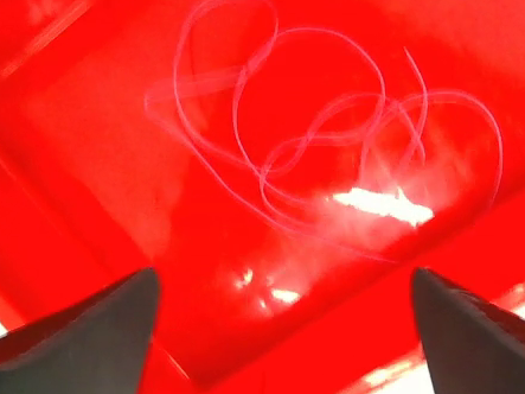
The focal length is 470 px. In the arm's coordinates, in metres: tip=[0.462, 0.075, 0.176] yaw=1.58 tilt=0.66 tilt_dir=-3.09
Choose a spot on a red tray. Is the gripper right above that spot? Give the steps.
Red tray: at (287, 121)
Where the gripper would land: (293, 196)
Offset right in the image ≈ -0.005 m
Offset up in the image ≈ 0.047 m
Image right, in the arm's axes = (cos(yaw), sin(yaw)) = (cos(1.58), sin(1.58)) = (-0.009, 1.000)
Image up, in the arm's axes = (-sin(yaw), cos(yaw)) = (-1.000, -0.009)
Move = offset right · image right + offset up · image up = -0.005 · (-0.009, 1.000) + 0.047 · (-1.000, -0.009) = (-0.047, -0.005) m
Target = tip + move = (0.462, 0.075) + (-0.047, -0.005) = (0.415, 0.070) m
Length of the move = √((-0.047)² + (-0.005)²) = 0.047 m
Lined up (within 0.02 m)? 0.047 ≥ 0.02, so no
